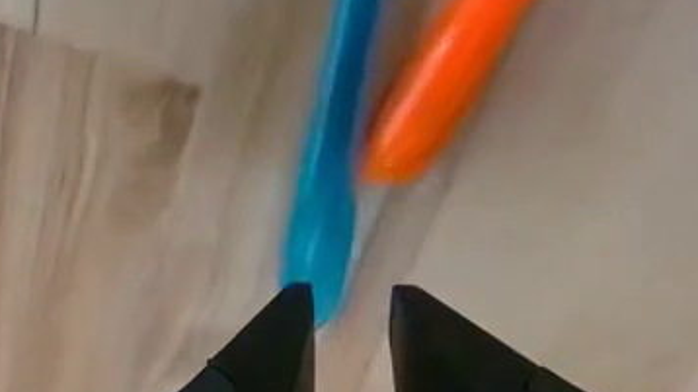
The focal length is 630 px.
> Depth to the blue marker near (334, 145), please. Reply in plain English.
I'd say 131 mm.
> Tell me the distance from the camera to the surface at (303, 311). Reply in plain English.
Close to 93 mm.
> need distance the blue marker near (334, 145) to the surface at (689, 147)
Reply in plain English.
Somewhere around 77 mm.
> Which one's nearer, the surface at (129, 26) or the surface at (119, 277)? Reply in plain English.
Closer: the surface at (129, 26)
